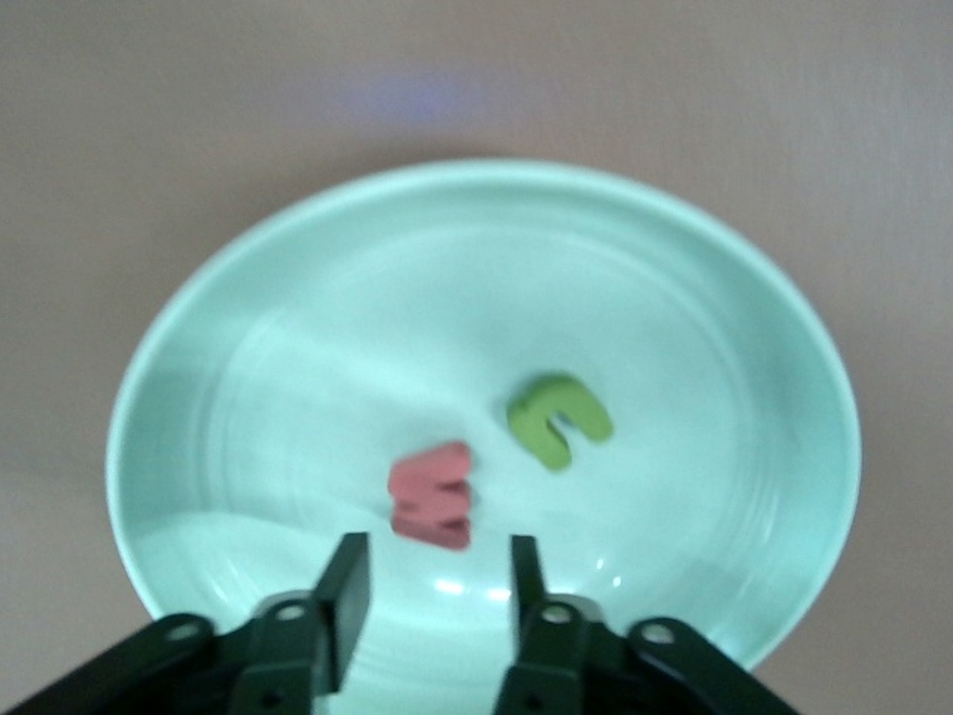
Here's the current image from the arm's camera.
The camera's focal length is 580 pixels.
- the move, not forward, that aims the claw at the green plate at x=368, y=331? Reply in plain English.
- You'd go 1.8 cm to the left and 6.8 cm up.
